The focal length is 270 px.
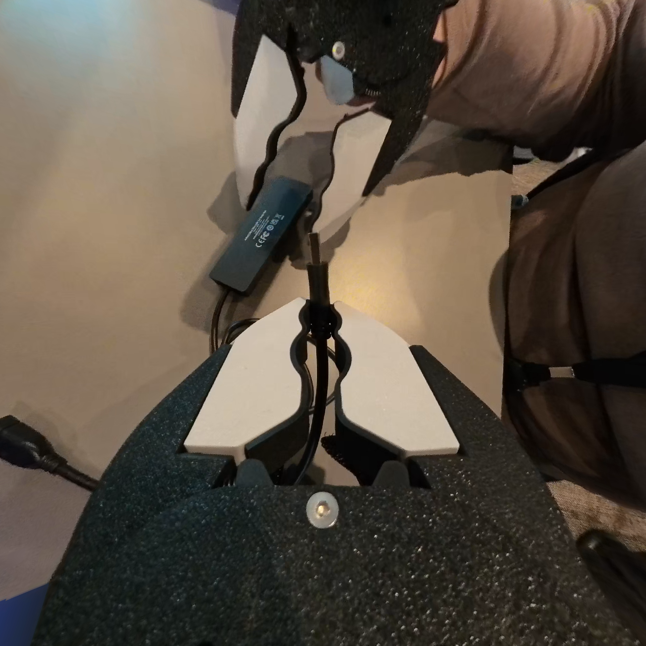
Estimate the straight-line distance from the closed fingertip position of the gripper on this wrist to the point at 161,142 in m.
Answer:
0.213

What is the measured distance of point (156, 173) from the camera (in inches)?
8.64

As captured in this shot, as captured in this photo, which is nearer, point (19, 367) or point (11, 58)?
point (19, 367)

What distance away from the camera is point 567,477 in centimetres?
26.7

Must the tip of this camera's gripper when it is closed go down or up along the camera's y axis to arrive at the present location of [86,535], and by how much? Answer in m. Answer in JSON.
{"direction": "down", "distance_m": 0.048}

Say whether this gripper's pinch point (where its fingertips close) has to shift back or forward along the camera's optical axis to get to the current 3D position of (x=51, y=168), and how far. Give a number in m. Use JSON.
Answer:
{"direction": "forward", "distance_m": 0.062}

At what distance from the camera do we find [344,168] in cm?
16.0

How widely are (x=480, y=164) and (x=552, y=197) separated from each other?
3.01 inches

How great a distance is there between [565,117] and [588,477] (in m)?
0.324

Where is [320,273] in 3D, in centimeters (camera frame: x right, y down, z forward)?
(-0.1, -2.1, 11.5)

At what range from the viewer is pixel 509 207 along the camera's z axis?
28.0 centimetres

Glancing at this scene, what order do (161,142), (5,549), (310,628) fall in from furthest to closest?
(161,142) > (5,549) > (310,628)

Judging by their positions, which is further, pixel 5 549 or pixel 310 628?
pixel 5 549

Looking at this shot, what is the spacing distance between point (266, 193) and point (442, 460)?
219 mm

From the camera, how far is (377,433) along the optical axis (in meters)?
0.066

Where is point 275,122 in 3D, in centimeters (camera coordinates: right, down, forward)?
(-2.7, -11.4, 15.4)

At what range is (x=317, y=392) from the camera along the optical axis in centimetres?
13.6

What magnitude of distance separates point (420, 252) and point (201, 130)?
221 mm

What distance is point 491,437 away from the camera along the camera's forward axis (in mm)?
65

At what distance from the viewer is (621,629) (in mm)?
40

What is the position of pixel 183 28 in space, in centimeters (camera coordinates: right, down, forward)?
(-13.5, -28.5, 26.2)

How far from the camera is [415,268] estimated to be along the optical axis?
241 millimetres

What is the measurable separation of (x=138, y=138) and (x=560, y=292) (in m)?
0.364

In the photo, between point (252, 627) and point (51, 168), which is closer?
point (252, 627)

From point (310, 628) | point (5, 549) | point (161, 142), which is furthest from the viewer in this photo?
point (161, 142)

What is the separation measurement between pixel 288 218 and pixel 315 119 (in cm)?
12.7

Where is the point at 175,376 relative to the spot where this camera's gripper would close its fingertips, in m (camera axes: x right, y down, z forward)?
(-0.100, 0.046, 0.042)
